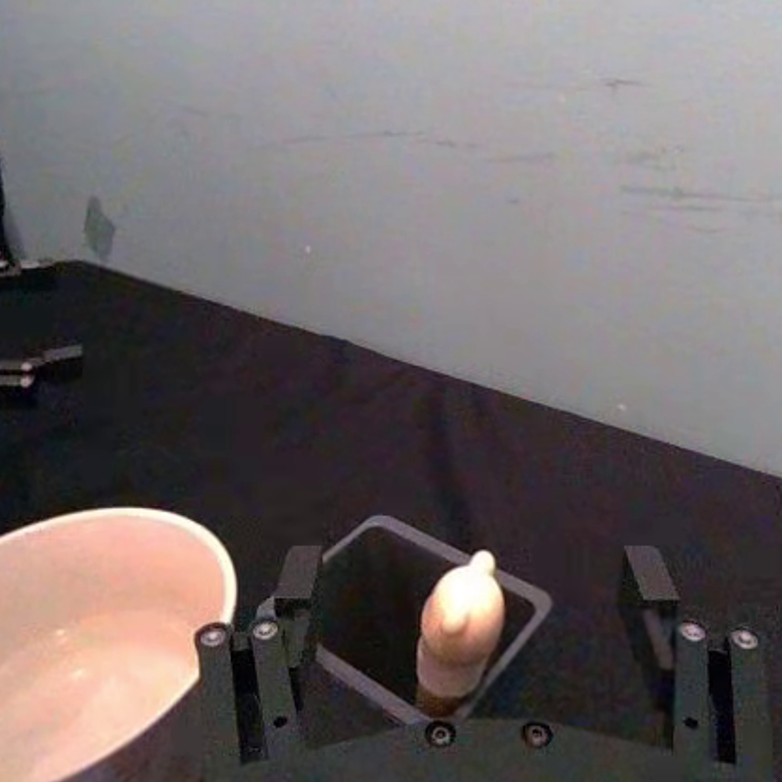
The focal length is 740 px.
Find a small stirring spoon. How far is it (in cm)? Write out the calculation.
Position in the image: (460, 625)
Edges: (421, 625), (501, 637)
Apparent size = sqrt((501 - 421)^2 + (637 - 625)^2) = 81 px
Actual size: about 1.7 cm
Depth = focal length * actual size / apparent size = 740 * 1.7 / 81 = 15.5 cm
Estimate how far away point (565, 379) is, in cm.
51.2
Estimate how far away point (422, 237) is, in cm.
54.2
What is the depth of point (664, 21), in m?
0.386
